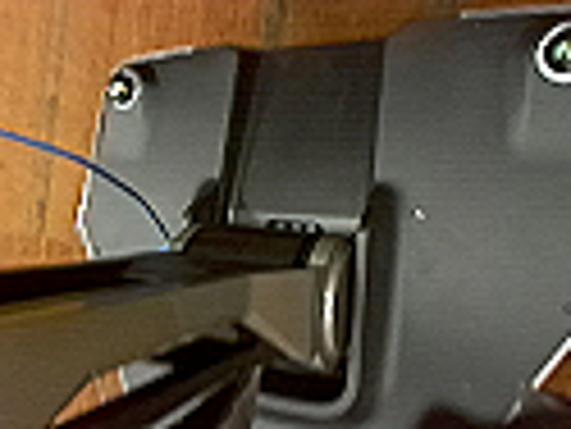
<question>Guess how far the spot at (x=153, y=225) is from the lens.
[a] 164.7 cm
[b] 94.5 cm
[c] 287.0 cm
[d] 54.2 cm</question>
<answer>d</answer>
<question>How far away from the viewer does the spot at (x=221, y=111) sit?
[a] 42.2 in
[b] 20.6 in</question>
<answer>b</answer>
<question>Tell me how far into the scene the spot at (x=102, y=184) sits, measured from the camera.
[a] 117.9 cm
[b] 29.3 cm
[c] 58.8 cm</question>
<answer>c</answer>
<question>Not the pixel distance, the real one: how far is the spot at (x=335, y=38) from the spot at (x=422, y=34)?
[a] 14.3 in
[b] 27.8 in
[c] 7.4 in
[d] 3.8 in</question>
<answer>a</answer>
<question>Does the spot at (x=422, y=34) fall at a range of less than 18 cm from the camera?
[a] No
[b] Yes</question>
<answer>a</answer>
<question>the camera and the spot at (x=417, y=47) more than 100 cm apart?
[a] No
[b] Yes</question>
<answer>a</answer>
